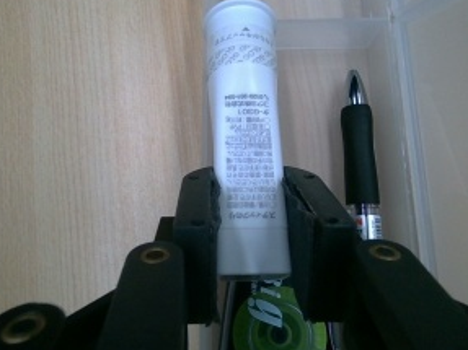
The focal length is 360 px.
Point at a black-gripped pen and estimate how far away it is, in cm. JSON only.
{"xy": [361, 158], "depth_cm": 13.3}
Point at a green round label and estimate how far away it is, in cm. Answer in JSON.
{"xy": [279, 324], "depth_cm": 11.6}
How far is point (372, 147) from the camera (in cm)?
13.5
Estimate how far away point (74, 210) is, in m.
0.14
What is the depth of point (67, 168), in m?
0.15
